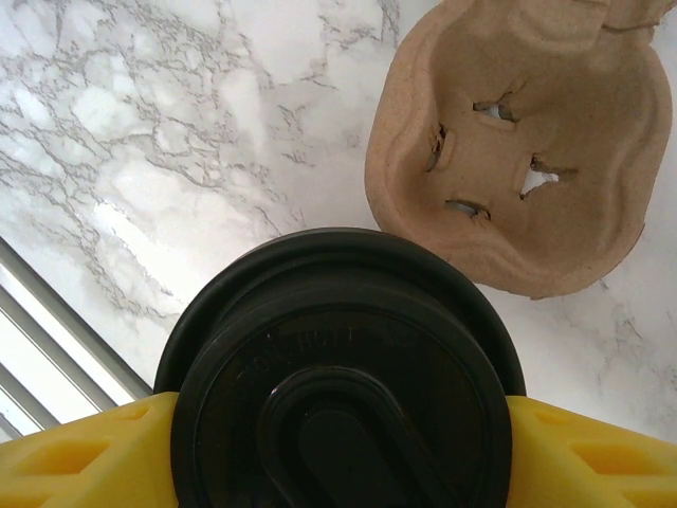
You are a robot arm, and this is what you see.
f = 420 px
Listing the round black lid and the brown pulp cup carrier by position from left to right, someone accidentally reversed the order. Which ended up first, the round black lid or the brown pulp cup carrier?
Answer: The brown pulp cup carrier
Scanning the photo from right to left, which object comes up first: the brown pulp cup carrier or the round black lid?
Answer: The brown pulp cup carrier
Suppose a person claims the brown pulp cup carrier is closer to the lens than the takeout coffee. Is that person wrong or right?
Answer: Wrong
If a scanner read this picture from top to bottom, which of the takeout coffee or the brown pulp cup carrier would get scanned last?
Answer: The takeout coffee
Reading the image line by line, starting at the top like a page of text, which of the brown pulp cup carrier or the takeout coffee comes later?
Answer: The takeout coffee
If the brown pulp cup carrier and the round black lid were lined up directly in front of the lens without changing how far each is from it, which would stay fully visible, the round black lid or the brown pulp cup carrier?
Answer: The round black lid
